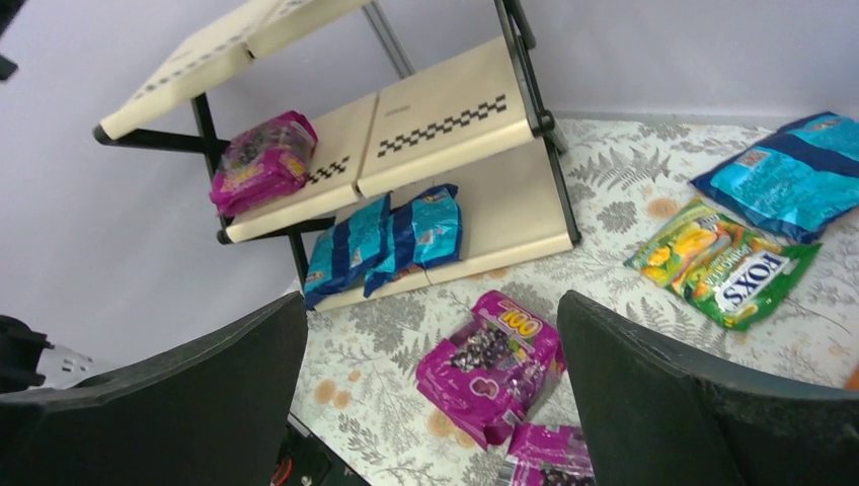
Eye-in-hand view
Would the magenta bag seen at (x=262, y=162) make it through a 4 in-wide passage? (Y/N)
N
From this vantage point, how far off is the shelf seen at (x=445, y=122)?
approximately 22.7 in
Please tell me the depth of the blue bag seen at (x=785, y=177) as seen from the camera.
approximately 20.6 in
